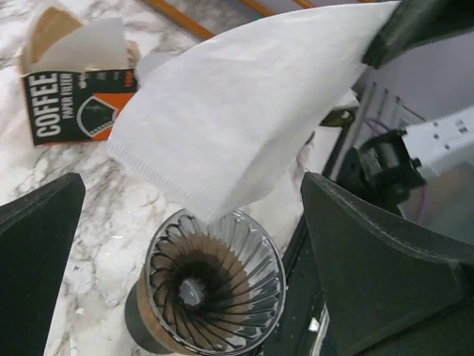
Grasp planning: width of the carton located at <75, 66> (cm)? 13.1 cm
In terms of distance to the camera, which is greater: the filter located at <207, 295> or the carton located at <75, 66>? the carton
